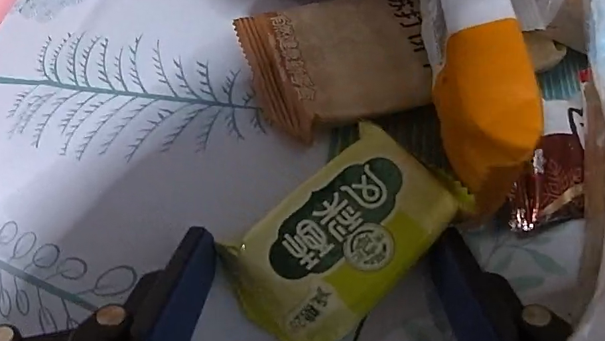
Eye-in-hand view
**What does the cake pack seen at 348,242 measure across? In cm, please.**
About 4.0 centimetres

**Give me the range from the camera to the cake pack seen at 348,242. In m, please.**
About 0.109 metres

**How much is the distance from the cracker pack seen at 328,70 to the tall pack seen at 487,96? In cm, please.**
About 6.4 centimetres

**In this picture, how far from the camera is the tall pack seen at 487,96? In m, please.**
About 0.093 metres

